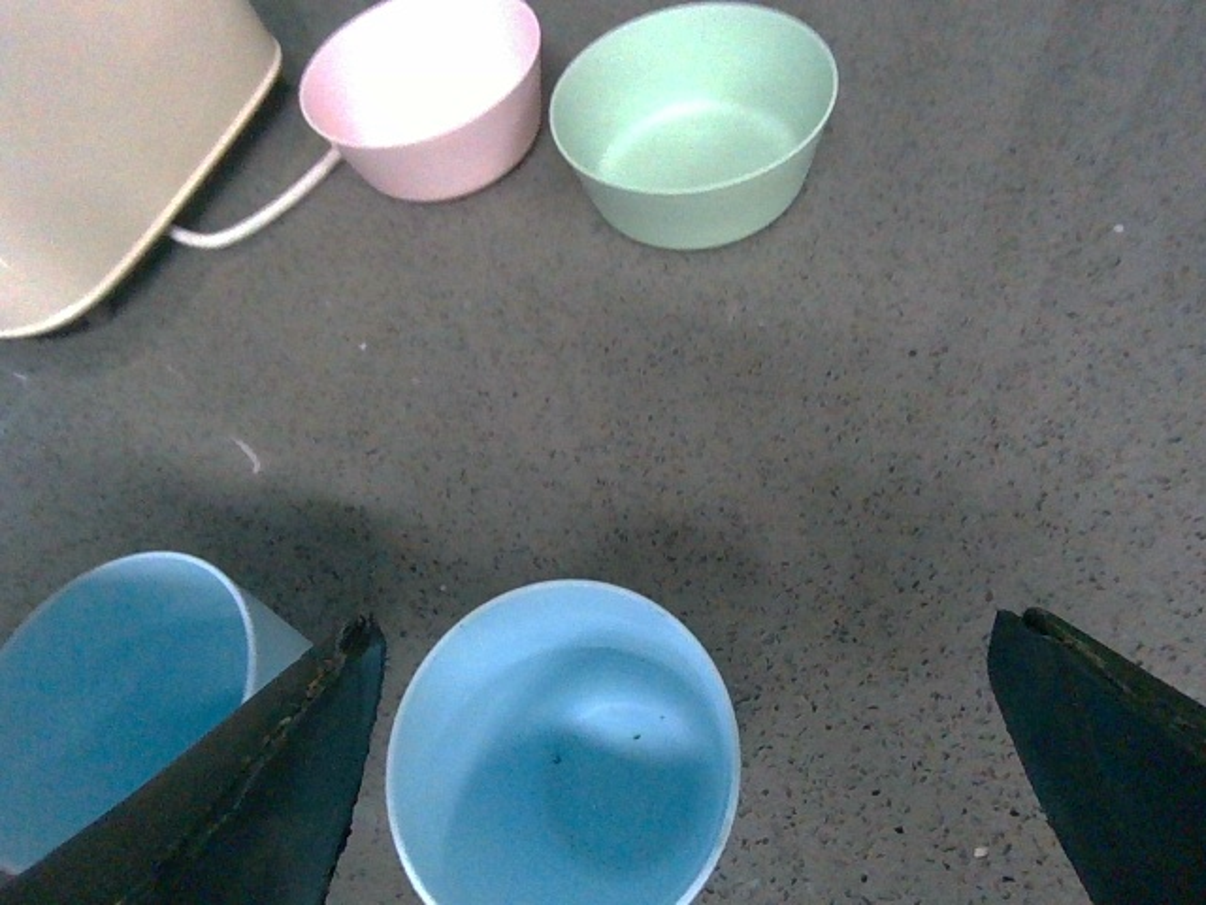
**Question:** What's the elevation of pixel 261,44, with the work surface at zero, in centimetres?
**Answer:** 3.4 centimetres

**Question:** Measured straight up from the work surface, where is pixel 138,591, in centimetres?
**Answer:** 7.2 centimetres

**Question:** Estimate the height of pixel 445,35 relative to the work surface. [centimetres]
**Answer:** 2.8 centimetres

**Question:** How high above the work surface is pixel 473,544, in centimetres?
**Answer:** 0.0 centimetres

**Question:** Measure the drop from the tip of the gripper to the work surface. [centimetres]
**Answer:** 14.6 centimetres

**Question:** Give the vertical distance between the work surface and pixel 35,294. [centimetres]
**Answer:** 3.6 centimetres

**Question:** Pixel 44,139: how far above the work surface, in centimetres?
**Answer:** 7.7 centimetres

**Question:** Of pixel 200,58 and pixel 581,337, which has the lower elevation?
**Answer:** pixel 581,337

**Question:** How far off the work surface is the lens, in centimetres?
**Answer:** 24.5 centimetres

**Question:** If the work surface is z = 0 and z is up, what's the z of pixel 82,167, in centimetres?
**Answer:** 6.1 centimetres

